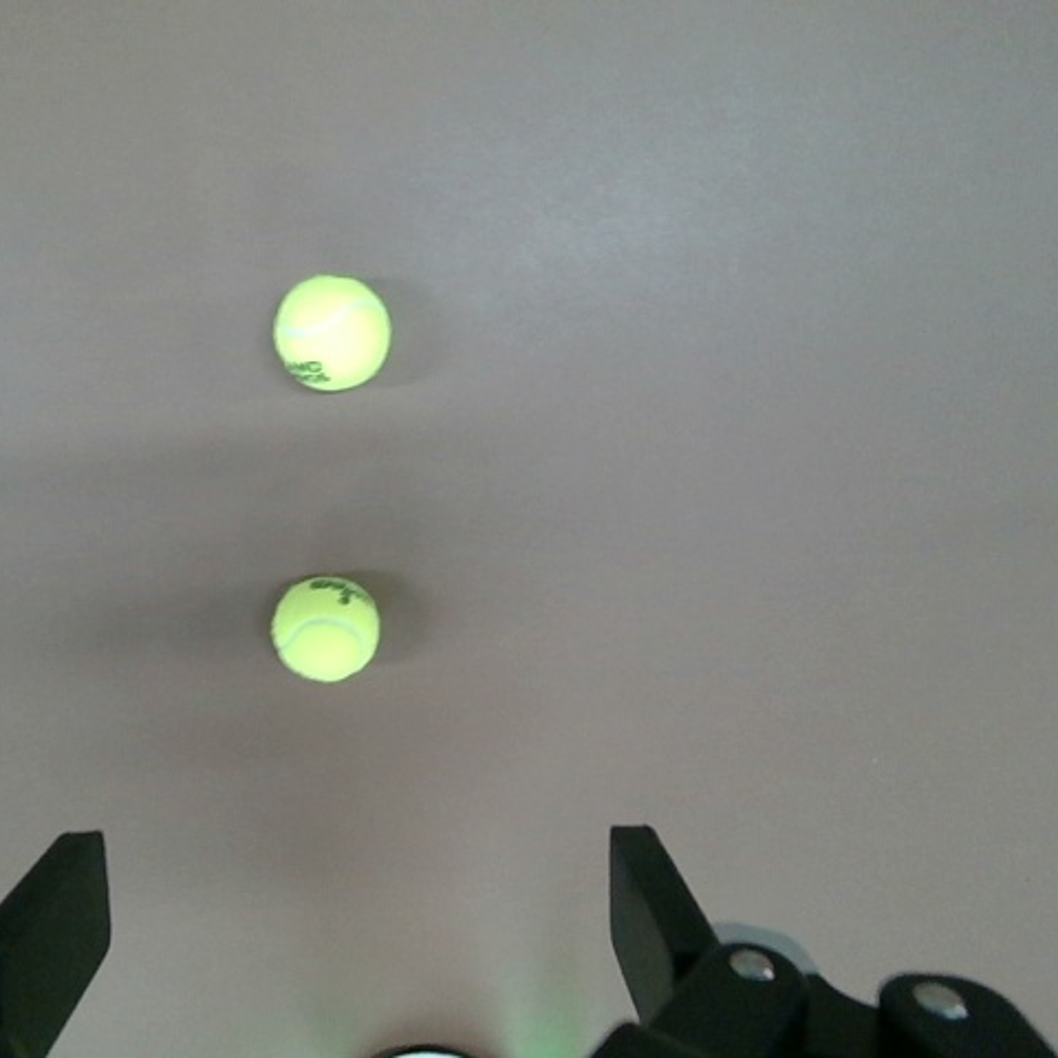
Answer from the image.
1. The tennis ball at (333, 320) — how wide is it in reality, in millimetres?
I'd say 68 millimetres.
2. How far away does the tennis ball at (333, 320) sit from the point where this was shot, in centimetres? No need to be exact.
The camera is 48 centimetres from the tennis ball at (333, 320).
